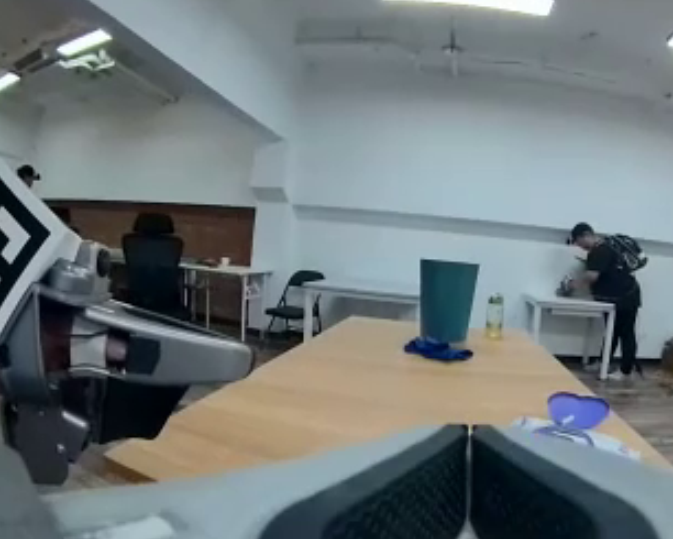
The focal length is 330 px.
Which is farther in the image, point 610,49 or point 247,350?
point 610,49

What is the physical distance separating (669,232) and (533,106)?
206.3cm

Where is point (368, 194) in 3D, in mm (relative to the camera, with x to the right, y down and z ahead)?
(296, -750, 3346)

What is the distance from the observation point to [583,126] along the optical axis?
255.8cm

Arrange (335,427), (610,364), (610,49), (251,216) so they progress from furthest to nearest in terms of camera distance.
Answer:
1. (251,216)
2. (610,364)
3. (610,49)
4. (335,427)

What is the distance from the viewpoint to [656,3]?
1.316 meters

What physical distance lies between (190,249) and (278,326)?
1.434m

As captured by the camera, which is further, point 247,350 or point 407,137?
point 407,137

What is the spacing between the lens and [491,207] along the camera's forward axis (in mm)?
2941

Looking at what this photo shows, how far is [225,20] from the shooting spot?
2.318 metres

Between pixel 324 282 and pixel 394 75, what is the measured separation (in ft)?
7.394

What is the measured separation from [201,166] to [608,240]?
442.1 cm

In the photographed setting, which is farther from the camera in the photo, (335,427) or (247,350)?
(335,427)

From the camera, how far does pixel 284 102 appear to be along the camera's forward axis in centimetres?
329.8

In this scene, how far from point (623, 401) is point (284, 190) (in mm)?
3618

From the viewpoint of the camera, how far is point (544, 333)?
2819 mm

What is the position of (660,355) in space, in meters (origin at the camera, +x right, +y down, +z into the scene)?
(3.369, 1.026, 2.358)

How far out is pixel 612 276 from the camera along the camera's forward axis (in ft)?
7.588

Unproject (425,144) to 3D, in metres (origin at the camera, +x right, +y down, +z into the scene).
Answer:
(0.827, -1.266, 3.129)

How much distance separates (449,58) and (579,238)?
2.230 metres

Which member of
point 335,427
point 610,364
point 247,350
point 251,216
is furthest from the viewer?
point 251,216

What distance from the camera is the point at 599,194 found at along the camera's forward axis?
2545mm

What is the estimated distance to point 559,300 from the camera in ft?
8.112
